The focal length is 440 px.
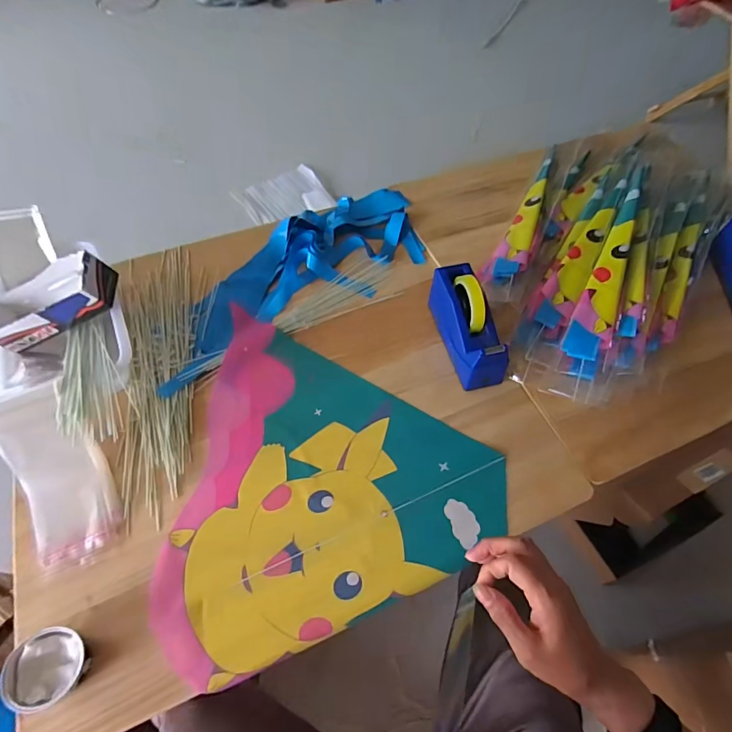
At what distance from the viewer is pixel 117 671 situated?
53.2 cm

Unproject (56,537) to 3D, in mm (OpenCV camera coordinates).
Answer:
(-426, 240, 631)

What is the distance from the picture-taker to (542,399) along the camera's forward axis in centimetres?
72.2

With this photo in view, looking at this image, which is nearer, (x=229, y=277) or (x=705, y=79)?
(x=229, y=277)

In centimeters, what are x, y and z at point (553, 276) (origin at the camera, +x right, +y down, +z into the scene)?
(36.4, -17.0, 84.7)

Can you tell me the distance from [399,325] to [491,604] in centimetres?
54.0

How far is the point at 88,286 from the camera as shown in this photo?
70.8 cm

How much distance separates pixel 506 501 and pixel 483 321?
0.921 feet

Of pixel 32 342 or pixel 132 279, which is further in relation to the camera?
pixel 132 279

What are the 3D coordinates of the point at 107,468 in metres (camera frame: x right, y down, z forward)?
(-0.376, 0.153, 0.670)

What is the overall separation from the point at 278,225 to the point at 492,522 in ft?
2.406

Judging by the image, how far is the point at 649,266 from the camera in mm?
832

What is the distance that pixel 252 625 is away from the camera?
0.554m

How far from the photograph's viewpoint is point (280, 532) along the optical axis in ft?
2.036

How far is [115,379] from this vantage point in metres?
0.667

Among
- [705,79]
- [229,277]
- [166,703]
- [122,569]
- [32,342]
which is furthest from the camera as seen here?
[705,79]

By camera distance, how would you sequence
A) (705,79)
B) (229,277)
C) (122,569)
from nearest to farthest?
1. (122,569)
2. (229,277)
3. (705,79)

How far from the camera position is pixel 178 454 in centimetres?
68.4

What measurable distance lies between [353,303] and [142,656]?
2.040 feet

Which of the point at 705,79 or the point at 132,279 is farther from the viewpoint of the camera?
the point at 705,79

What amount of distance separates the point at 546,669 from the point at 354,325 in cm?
61.5

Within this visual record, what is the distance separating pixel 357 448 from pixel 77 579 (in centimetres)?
40.9

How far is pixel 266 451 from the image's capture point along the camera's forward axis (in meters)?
0.689
